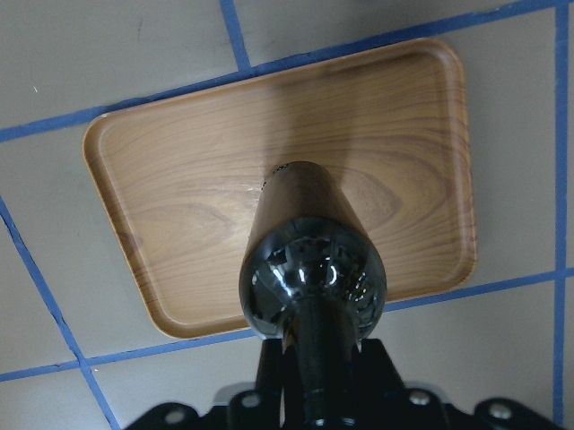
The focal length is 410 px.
- What is the true 3D distance from the bottle located at <308, 260> to the tray located at <178, 197>?
- Roughly 20.2 cm in a straight line.
- How much farther from the camera is pixel <199, 265> than the bottle located at <308, 260>?
- My estimate is 19.4 cm.
- Depth-wise, pixel <122, 381> or the tray located at <178, 197>: which comes first?
- Pretty sure it's the tray located at <178, 197>.
- For pixel <543, 348> and pixel <221, 28>, how much farther from the camera is the first?
- Estimated 11.1 cm.
- how far is pixel <83, 351> from pixel <555, 265> in real life
- Close to 47.1 cm.
- In this picture, how far from the camera is pixel <83, 351>?
- 42.5 cm.
